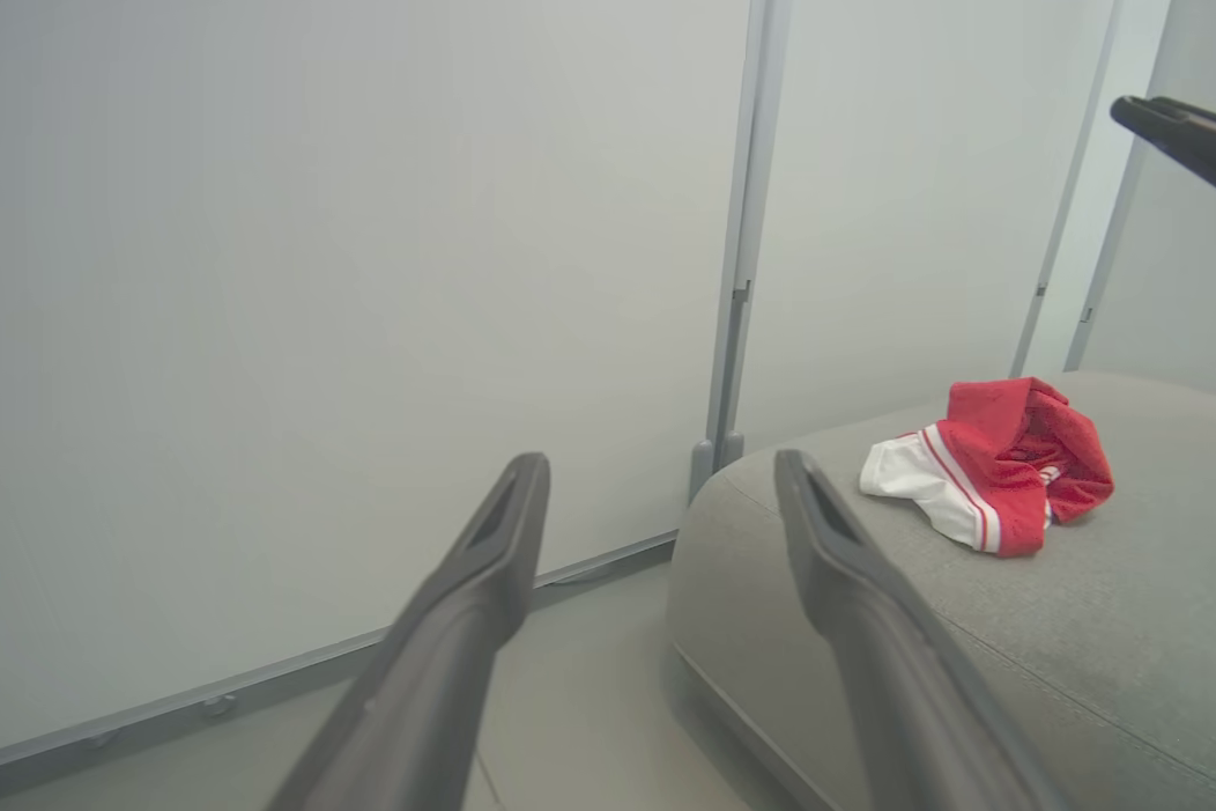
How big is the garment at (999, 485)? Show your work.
Physical size ≈ 13.3 cm
Edges: (947, 417), (1042, 541)
Apparent size = √((1042 - 947)² + (541 - 417)²) = 156 px
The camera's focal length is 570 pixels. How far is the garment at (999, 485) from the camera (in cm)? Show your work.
Depth = focal length × physical size / apparent size = 570 × 13.3 / 156 = 48.6 cm
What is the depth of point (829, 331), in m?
1.093
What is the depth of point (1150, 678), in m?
0.341
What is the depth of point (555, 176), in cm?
66.0
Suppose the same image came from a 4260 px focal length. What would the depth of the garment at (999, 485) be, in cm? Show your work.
Depth = focal length × physical size / apparent size = 4260 × 13.3 / 156 = 363.2 cm
